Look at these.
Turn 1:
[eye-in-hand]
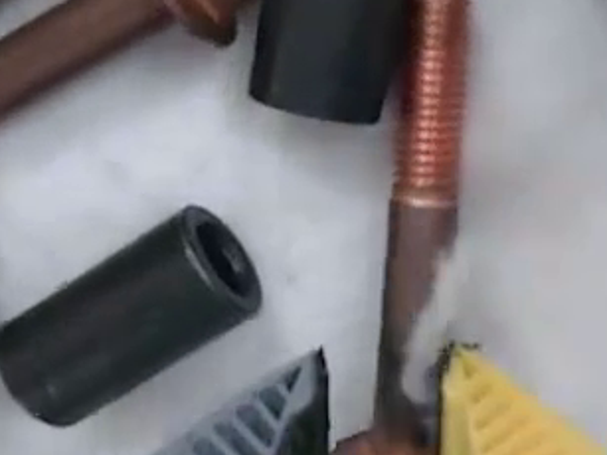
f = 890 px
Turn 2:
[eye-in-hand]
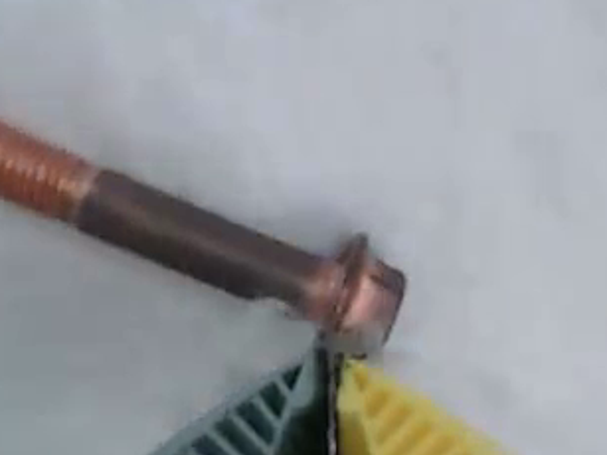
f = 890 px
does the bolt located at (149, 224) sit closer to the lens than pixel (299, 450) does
No.

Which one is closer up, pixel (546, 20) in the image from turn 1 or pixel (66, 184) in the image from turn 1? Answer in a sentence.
Comparing pixel (546, 20) in the image from turn 1 and pixel (66, 184) in the image from turn 1, the smaller distance from the camera belongs to pixel (546, 20) in the image from turn 1.

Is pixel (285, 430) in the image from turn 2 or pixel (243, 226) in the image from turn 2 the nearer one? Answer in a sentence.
Weighing pixel (285, 430) in the image from turn 2 against pixel (243, 226) in the image from turn 2 for camera distance, the nearer is pixel (285, 430) in the image from turn 2.

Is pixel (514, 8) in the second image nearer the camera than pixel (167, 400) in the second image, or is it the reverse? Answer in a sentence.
Between pixel (514, 8) in the second image and pixel (167, 400) in the second image, the lens is nearest to pixel (514, 8) in the second image.

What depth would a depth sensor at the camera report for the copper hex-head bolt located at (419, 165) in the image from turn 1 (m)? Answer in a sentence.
The copper hex-head bolt located at (419, 165) in the image from turn 1 has a depth from the camera of 0.129 m.

